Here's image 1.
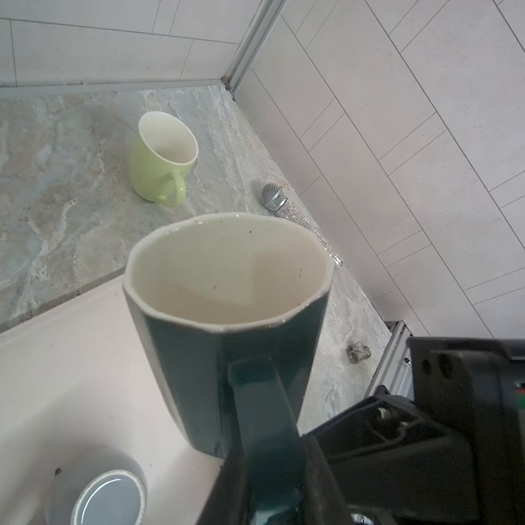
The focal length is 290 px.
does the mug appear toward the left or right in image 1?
left
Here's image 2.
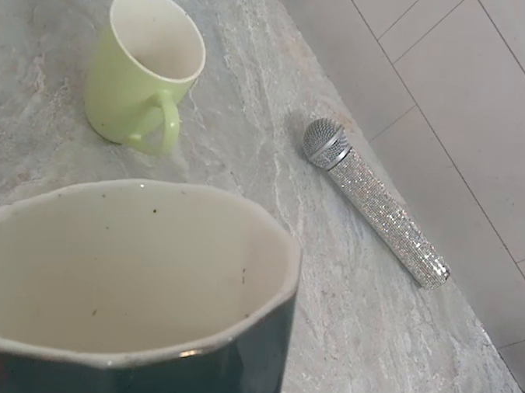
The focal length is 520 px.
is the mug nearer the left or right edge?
left
